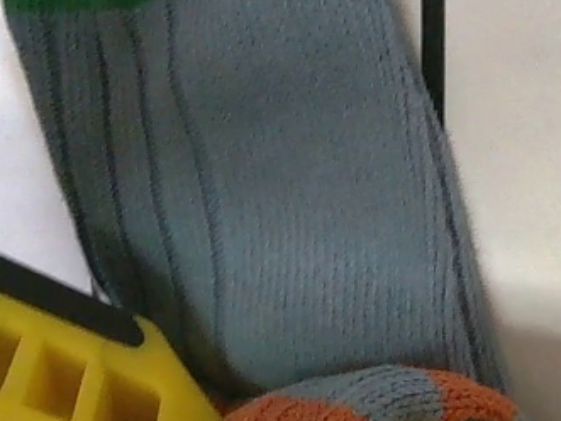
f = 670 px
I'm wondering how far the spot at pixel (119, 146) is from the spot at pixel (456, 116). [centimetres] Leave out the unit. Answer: 7.2
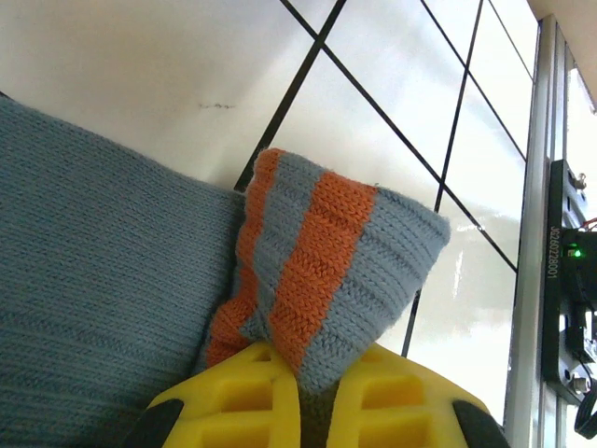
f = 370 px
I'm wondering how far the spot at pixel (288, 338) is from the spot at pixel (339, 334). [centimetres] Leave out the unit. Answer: 1.1
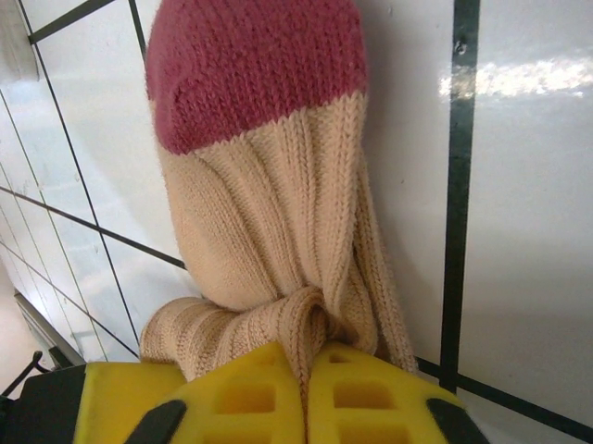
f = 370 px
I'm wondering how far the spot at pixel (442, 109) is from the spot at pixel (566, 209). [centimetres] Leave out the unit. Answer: 2.6
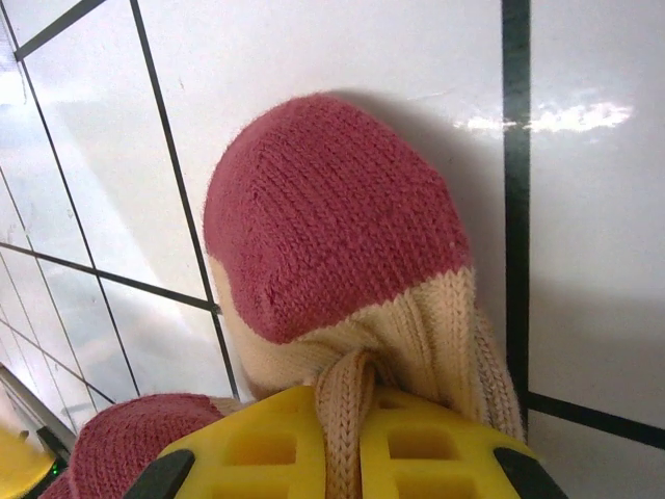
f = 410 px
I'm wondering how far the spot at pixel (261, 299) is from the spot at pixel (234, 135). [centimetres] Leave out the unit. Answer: 5.1
